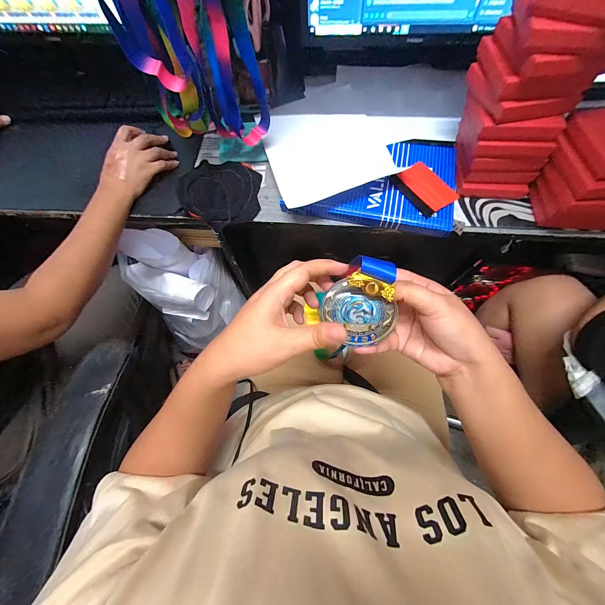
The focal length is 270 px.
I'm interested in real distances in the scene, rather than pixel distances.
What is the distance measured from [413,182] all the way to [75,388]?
2.058ft

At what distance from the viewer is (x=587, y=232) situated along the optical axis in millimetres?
444

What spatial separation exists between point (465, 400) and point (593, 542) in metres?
0.13

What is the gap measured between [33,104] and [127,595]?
89.4 centimetres

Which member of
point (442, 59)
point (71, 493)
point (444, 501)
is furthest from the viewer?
point (442, 59)

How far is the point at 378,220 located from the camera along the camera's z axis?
447 millimetres

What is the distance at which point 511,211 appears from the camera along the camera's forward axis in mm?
465

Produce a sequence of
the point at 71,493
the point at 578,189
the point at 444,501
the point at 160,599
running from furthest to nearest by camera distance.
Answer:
the point at 578,189
the point at 71,493
the point at 444,501
the point at 160,599

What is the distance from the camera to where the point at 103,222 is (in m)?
0.44

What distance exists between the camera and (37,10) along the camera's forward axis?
0.53 metres

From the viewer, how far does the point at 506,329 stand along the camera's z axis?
630 millimetres

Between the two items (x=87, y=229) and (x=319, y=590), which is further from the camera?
(x=87, y=229)

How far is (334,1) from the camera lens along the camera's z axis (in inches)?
19.44

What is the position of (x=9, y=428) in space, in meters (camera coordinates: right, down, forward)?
(-0.487, 0.210, 0.443)

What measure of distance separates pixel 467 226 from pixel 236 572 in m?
0.52

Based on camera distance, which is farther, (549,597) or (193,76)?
(193,76)

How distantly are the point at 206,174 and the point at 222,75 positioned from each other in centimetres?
14.7

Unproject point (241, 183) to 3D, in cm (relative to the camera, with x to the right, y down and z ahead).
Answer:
(-11.3, -21.9, 48.9)

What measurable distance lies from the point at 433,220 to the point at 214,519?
0.47 m

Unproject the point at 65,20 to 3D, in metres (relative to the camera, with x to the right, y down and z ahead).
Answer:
(-0.480, -0.570, 0.539)

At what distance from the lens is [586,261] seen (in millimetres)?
573

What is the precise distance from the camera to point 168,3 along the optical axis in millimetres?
316

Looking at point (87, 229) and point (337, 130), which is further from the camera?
point (337, 130)
